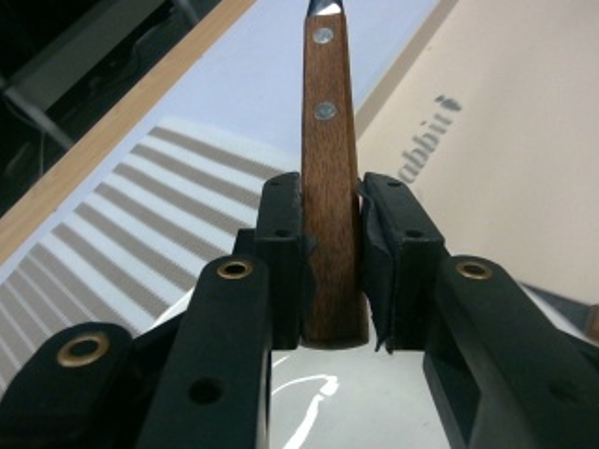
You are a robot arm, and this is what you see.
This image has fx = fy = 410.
- So how far away from us is pixel <405, 232> in this picture, in cm?
- Its depth is about 8.2cm.
- From where this photo was taken, how far away is pixel <435, 131>, in cm?
- Approximately 24.8cm.
- Checking: how far is pixel <435, 131> from pixel <405, 232>, in cm?
- About 18.7cm.
